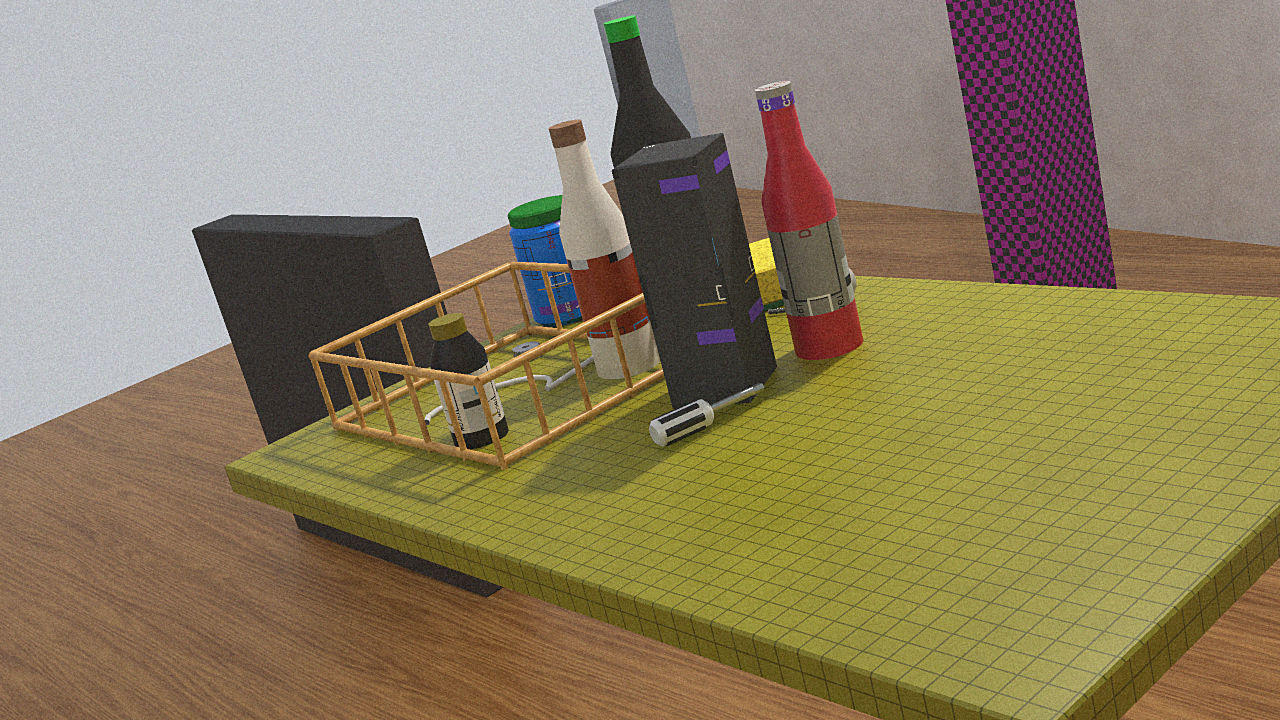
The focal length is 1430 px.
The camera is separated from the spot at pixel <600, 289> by 127 cm.
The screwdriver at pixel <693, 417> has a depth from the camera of 112 cm.
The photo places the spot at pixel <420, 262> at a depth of 293 cm.
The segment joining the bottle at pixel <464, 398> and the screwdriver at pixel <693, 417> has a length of 21 cm.
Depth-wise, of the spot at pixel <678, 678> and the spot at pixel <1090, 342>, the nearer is the spot at pixel <1090, 342>.
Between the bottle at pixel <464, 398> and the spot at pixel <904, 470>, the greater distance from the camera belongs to the bottle at pixel <464, 398>.
